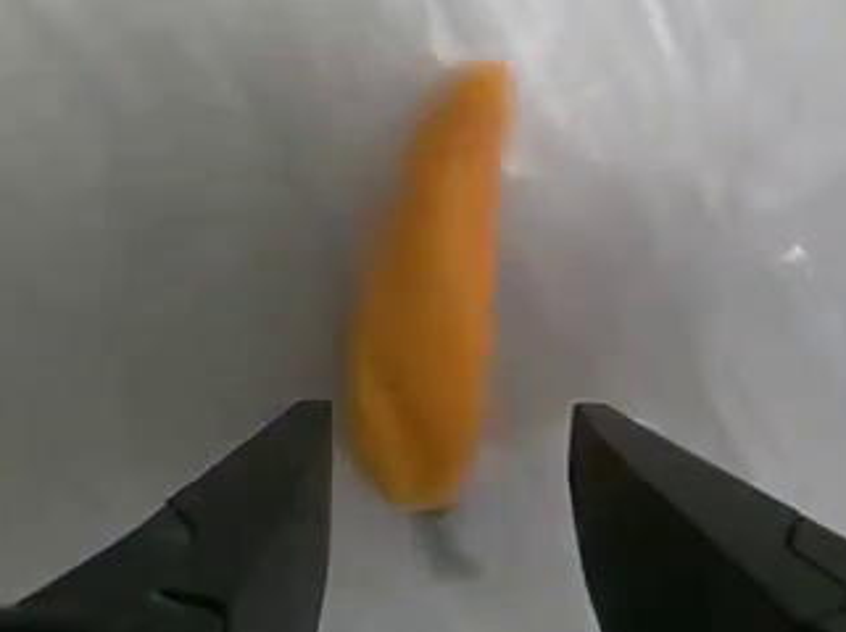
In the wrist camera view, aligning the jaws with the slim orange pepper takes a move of 4 mm to the left and 16 mm up.
